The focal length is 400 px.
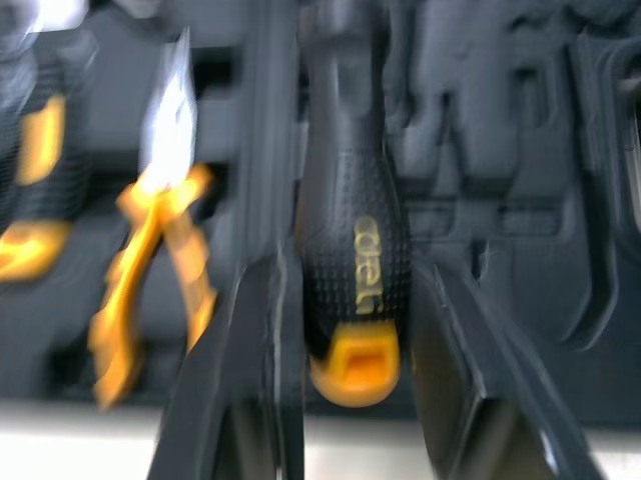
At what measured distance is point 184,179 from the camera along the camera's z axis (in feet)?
0.503

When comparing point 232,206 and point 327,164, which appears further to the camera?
point 232,206

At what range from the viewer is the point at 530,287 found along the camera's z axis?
156 millimetres

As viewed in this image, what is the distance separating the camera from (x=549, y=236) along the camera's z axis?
0.158 meters

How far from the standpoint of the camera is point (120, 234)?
0.511 ft

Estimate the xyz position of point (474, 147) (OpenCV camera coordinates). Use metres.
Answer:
(0.062, -0.038, 0.160)

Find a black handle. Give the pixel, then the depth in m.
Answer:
(350, 230), 0.078 m

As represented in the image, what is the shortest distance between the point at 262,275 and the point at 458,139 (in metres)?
0.121

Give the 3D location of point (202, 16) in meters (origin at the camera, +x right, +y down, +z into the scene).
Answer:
(-0.050, -0.093, 0.163)

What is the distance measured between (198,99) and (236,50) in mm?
26

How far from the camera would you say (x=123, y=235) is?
157 mm

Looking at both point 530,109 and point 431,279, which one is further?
point 530,109

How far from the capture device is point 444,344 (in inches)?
2.55

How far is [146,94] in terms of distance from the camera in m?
0.160

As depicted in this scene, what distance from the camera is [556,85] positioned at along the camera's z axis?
0.166 metres

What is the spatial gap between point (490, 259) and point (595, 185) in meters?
0.053

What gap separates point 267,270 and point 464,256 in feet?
0.351
